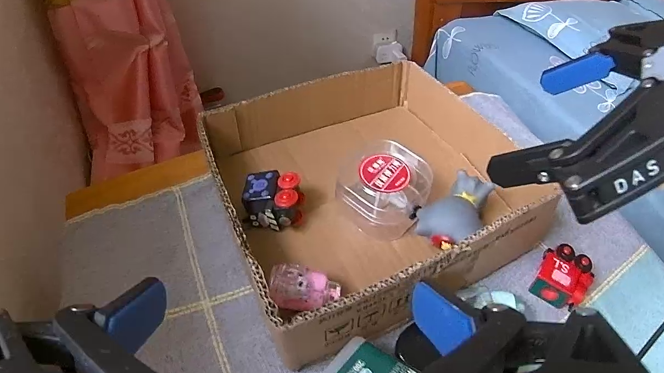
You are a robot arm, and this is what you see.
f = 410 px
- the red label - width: 1.7 inches
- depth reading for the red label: 13.2 inches
